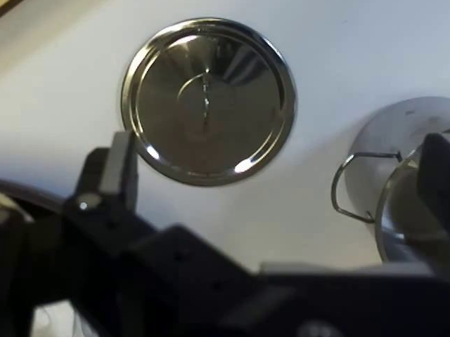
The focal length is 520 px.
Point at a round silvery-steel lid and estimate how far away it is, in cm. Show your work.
Position in the image: (208, 86)
Endpoints: (167, 27), (250, 175)
Apparent size = sqrt((250 - 167)^2 + (175 - 27)^2) = 170 px
Physical size: about 9.8 cm
Depth = focal length * physical size / apparent size = 520 * 9.8 / 170 = 30.0 cm
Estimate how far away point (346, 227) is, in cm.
31.0
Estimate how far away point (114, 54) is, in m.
0.295
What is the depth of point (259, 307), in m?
0.079
